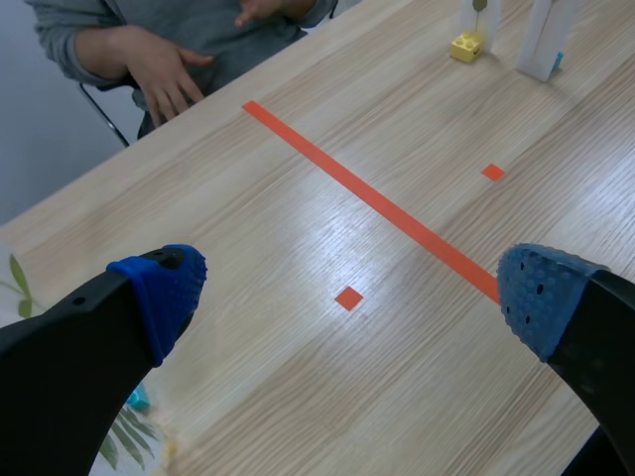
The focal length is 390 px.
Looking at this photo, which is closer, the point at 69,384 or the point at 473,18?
the point at 69,384

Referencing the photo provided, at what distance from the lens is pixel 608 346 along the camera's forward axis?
0.076m

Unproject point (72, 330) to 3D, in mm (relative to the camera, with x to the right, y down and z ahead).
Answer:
(-45, 16, 71)

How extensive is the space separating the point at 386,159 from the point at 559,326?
15.54 inches

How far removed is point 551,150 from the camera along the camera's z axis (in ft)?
1.413

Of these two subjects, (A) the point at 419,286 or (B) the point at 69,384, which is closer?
(B) the point at 69,384

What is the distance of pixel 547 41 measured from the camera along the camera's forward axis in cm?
45.5

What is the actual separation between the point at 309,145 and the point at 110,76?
413 mm

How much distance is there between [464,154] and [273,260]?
250mm

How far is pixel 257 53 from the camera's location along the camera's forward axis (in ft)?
2.342

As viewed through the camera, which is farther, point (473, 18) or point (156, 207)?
point (473, 18)

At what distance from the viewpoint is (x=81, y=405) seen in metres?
0.074

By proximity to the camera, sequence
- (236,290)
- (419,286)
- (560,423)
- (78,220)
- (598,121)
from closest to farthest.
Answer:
(560,423) → (419,286) → (236,290) → (598,121) → (78,220)

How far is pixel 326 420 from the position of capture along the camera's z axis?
0.324m

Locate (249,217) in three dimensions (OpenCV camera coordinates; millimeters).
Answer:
(-82, -33, 449)

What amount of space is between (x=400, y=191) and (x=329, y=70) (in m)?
0.246

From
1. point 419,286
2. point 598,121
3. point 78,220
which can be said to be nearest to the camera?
point 419,286

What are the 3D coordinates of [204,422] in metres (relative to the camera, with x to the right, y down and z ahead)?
(-0.101, 0.155, 0.339)

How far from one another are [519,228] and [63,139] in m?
0.941

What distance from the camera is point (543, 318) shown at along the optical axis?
9.3 centimetres

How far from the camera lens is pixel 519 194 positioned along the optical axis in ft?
1.339

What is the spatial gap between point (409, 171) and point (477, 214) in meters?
0.092

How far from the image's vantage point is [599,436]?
0.291 meters
